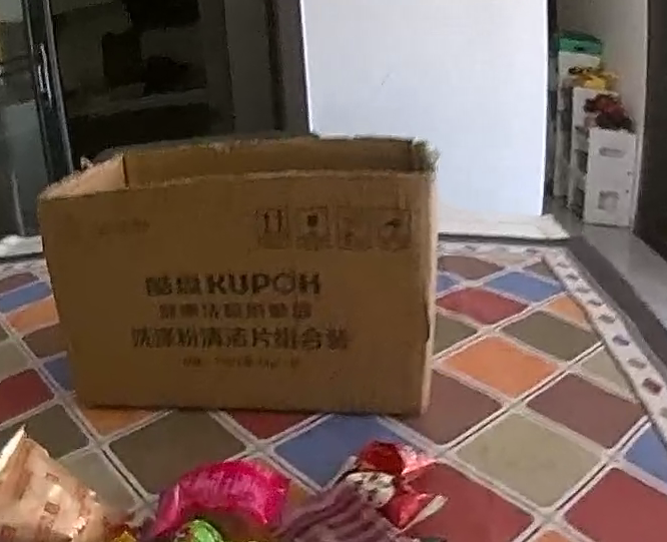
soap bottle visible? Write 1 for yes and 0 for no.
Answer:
0
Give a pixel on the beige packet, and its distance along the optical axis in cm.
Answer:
(34, 511), 23.9 cm
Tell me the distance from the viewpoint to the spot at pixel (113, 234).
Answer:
Approximately 34.1 cm.
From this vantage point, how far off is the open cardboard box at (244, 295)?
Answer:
Approximately 34.7 cm.
